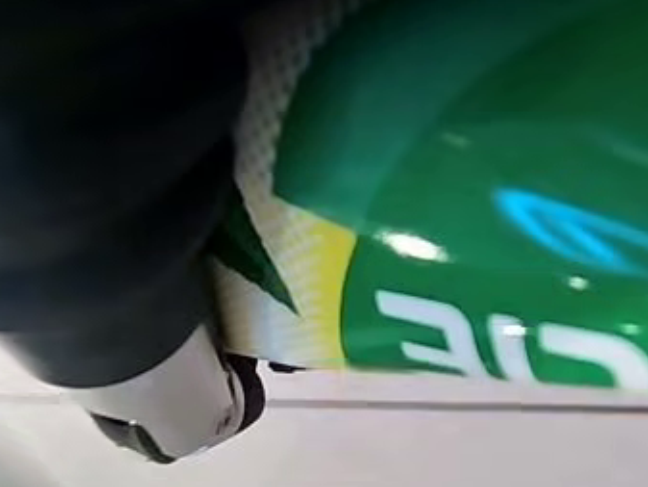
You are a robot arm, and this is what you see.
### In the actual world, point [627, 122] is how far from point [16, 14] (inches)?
2.2 in

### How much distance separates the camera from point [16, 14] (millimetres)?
59 mm

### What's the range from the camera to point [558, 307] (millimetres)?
76 mm

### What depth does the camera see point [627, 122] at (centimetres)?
6.0 cm

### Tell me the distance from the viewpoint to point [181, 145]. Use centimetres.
7.4 cm

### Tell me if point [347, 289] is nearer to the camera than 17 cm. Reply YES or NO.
YES

